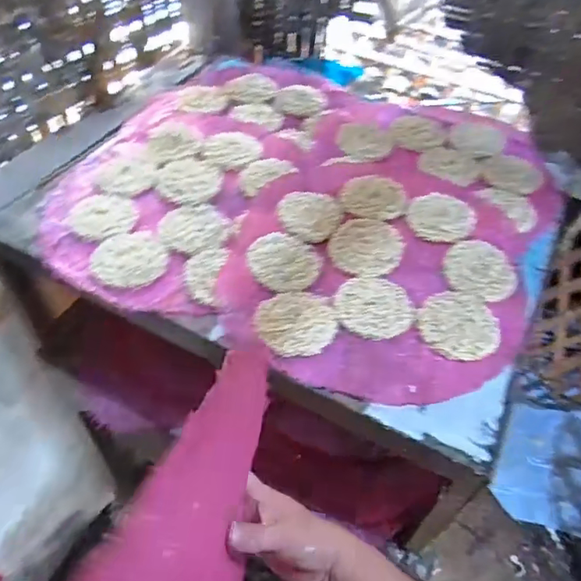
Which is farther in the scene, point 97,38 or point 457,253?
point 97,38

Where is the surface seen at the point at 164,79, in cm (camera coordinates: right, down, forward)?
(-24.6, -41.5, 101.0)

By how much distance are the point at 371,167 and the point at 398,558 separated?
1.604 feet

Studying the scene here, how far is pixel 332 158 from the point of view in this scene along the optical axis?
70.3cm

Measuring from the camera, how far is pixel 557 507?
0.653 meters

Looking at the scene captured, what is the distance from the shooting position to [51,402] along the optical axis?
941mm

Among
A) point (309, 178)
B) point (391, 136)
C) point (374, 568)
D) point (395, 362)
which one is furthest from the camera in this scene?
point (391, 136)

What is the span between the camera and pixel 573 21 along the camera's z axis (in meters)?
0.824

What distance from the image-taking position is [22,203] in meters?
0.620

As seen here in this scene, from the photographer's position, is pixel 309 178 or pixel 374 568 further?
pixel 309 178

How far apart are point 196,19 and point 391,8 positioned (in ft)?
1.338

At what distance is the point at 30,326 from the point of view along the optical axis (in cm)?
76.0

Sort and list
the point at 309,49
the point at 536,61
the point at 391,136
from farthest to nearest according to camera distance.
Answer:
1. the point at 309,49
2. the point at 536,61
3. the point at 391,136

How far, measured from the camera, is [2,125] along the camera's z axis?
82.3cm

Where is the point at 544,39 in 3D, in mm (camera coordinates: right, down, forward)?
(418, -413, 852)

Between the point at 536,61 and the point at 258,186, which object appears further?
the point at 536,61

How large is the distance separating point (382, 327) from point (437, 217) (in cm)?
17.1

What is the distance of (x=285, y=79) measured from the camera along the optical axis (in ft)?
3.036

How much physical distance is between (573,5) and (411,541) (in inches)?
32.49

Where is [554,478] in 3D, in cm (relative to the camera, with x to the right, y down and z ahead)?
(34.1, 24.3, 67.6)

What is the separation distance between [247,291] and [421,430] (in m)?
0.221

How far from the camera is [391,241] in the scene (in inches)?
23.10

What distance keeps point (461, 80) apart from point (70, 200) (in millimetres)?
898
